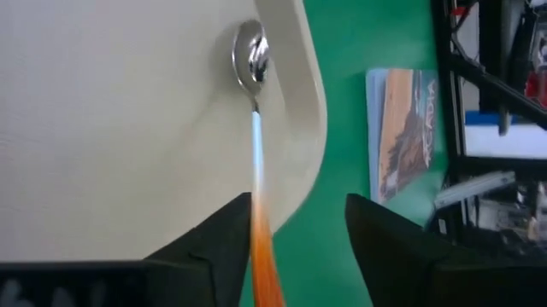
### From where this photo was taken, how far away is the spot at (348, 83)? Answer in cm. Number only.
29.6

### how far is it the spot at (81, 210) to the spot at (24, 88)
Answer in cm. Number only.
5.2

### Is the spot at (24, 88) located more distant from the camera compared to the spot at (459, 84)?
no

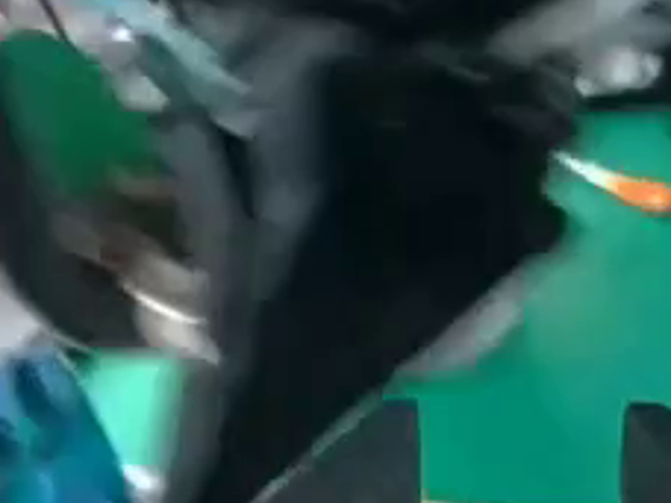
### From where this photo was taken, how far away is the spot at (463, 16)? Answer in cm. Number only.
14.2

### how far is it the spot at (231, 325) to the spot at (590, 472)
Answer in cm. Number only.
29.2

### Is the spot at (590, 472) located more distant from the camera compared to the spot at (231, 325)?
yes

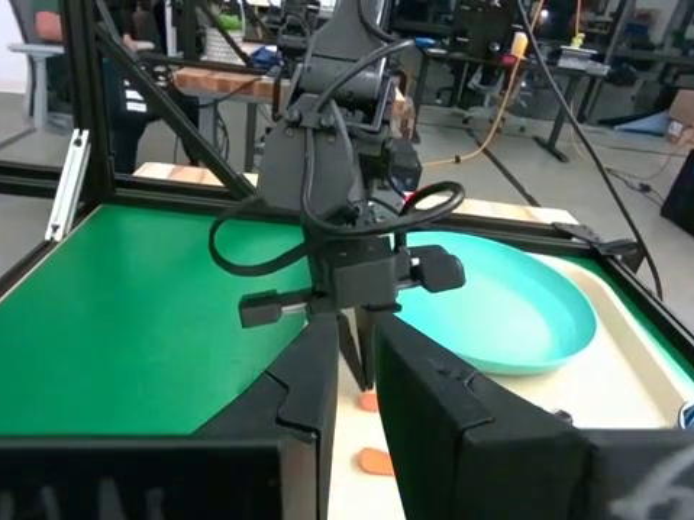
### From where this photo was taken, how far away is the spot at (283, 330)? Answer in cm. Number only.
46.2

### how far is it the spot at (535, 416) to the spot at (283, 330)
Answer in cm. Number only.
41.1

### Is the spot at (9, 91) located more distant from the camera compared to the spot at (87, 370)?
yes

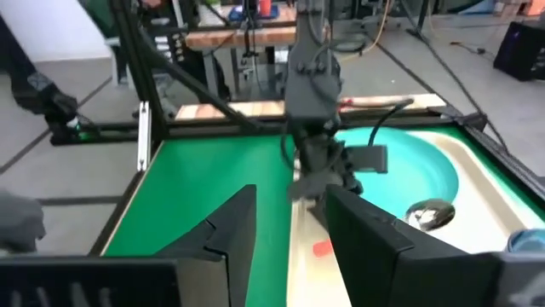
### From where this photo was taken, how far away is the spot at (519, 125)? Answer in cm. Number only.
202.9

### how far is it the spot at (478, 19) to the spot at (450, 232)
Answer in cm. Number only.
558.2

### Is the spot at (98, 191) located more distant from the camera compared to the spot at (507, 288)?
yes

